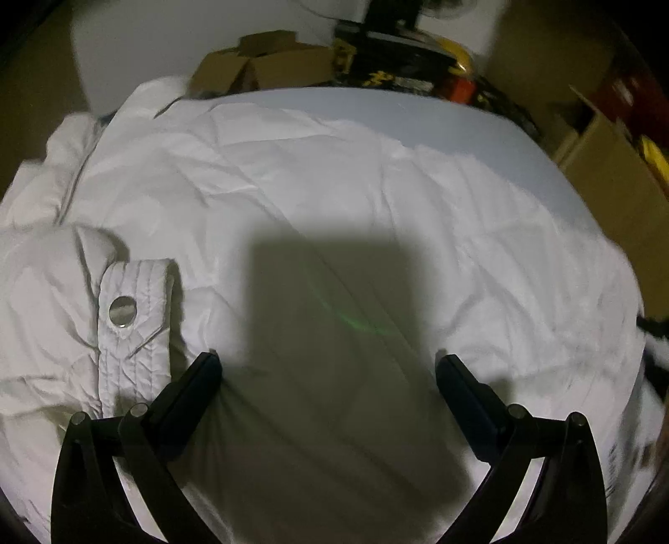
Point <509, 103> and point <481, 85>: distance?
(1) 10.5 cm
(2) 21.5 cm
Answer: 2
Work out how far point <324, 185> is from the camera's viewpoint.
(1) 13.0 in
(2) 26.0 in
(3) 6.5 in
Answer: 3
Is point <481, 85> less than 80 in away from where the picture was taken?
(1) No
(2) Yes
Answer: 2
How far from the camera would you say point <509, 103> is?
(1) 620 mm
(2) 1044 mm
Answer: 2
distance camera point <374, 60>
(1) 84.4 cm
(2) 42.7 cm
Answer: 1
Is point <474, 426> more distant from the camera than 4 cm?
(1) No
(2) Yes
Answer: 2
